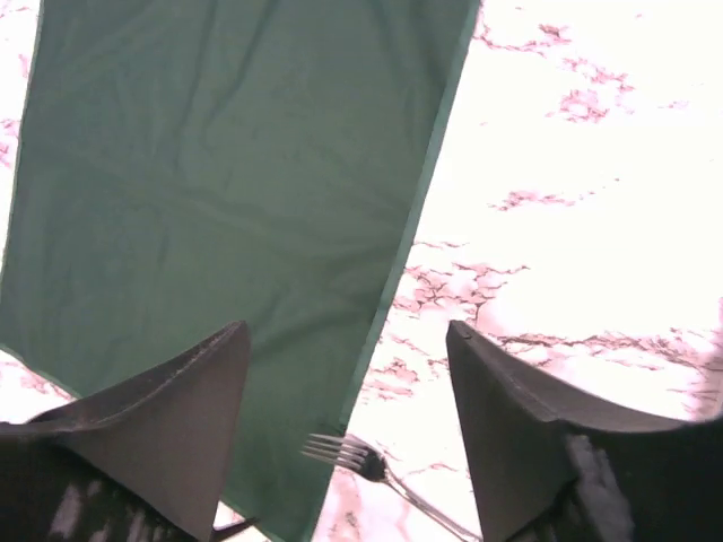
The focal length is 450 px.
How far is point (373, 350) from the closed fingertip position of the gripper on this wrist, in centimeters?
19.6

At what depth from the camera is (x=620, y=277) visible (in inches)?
10.69

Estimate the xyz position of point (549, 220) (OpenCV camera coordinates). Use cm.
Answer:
(12.0, -3.4, 28.6)

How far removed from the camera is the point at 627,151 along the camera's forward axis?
0.267 m

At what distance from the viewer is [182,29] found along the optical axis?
1.307ft

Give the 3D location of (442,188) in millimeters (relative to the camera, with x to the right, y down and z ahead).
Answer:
(55, -60, 313)

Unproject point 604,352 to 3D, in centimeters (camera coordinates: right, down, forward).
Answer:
(15.1, 5.0, 27.7)

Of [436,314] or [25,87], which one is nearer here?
[436,314]

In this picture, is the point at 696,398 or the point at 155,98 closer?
the point at 696,398

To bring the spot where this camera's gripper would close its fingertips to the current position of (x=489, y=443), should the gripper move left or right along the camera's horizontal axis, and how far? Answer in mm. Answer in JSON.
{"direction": "right", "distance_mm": 35}

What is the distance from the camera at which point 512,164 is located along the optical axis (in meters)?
0.293

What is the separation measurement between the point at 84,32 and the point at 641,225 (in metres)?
0.538

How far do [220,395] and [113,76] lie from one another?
1.457 ft

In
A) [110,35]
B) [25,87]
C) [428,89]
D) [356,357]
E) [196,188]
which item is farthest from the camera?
[25,87]

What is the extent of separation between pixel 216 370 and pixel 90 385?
453mm

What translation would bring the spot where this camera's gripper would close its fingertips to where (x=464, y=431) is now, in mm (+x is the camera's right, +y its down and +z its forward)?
(35, 26, -22)

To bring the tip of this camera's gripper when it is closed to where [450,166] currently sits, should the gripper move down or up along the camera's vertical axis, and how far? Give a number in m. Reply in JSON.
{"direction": "up", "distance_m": 0.094}

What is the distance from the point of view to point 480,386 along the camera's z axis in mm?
107

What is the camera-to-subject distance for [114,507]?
0.231ft

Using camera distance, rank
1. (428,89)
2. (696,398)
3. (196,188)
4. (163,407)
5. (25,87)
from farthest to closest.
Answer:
(25,87) > (196,188) > (428,89) > (696,398) > (163,407)

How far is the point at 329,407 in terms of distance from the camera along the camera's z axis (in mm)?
359

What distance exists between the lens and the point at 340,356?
35.2cm

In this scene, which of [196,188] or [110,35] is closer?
[196,188]

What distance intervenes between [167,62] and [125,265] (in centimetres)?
20.0

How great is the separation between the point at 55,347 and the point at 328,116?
0.411 meters

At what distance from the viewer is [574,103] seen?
0.908ft

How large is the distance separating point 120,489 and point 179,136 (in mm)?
393
